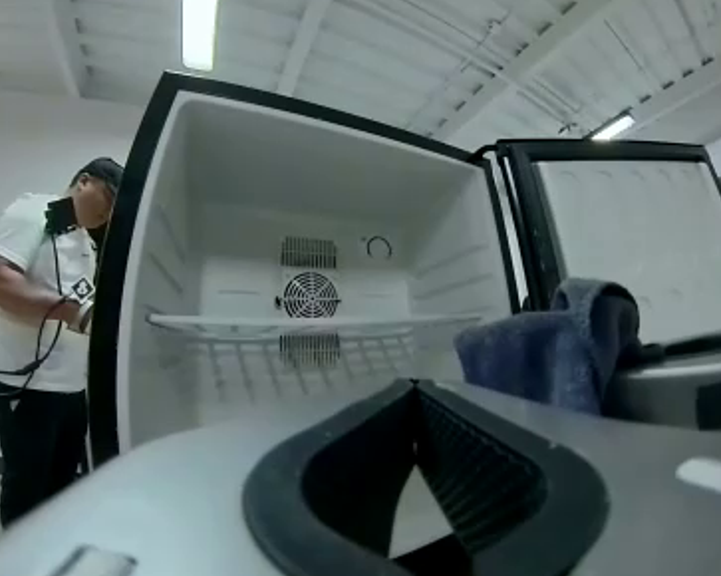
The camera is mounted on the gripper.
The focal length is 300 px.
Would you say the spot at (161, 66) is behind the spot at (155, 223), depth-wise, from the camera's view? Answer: Yep
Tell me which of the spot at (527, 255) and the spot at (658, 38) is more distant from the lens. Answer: spot at (658, 38)
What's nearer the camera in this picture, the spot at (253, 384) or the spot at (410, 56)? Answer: spot at (253, 384)
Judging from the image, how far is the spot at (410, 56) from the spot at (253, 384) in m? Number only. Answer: 2.285
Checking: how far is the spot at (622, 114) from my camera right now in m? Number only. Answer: 1.625
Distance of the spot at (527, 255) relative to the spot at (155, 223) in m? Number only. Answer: 0.372
